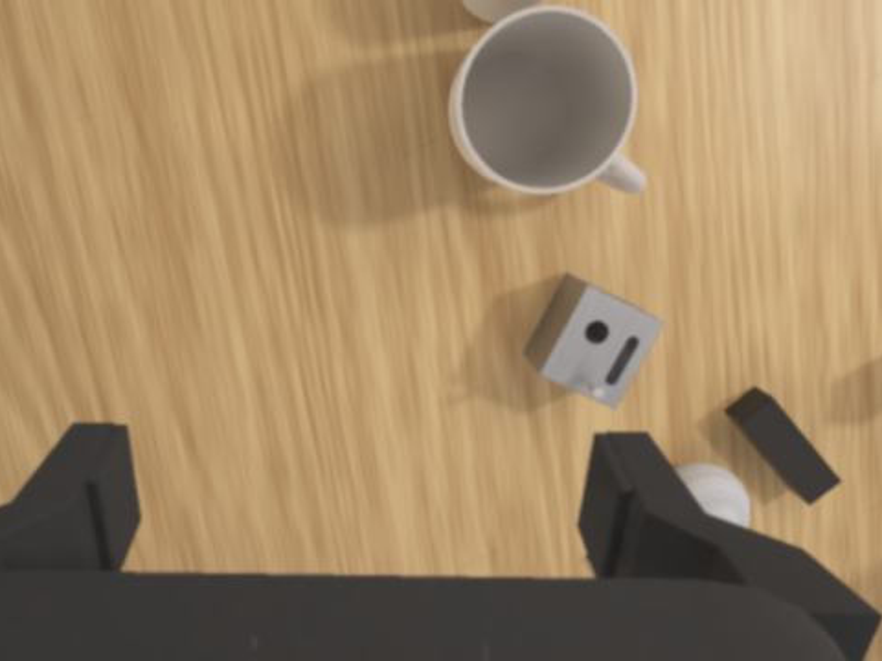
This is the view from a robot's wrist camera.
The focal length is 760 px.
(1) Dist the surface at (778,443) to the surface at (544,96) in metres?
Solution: 0.27 meters.
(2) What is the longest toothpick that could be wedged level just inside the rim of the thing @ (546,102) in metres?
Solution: 0.08 meters.
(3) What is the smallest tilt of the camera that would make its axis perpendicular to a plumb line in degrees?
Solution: 76°.
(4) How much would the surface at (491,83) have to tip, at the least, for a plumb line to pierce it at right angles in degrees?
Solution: 0°.
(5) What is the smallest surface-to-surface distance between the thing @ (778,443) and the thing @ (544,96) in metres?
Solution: 0.17 meters.
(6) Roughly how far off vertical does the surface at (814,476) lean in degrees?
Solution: 90°.
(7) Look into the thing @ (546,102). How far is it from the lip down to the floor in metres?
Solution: 0.09 meters.
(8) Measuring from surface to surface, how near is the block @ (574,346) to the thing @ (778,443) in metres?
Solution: 0.09 meters.
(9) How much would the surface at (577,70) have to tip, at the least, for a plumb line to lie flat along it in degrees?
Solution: 7°.
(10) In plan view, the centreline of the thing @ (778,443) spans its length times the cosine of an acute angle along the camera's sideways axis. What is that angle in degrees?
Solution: 49°.
